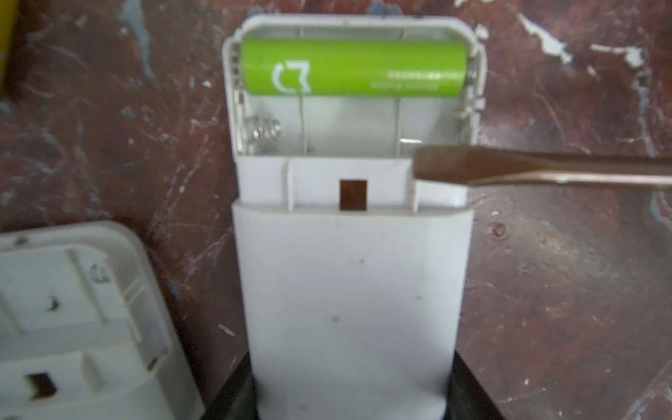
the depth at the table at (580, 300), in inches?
Around 3.7 in.

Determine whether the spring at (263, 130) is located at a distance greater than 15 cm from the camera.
No.

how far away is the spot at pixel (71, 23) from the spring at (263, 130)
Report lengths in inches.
Around 1.8 in.

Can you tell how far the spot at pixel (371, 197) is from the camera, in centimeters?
Around 6.4 cm.

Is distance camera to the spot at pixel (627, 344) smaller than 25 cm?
Yes.

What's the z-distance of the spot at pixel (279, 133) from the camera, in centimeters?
Around 6.7 cm.

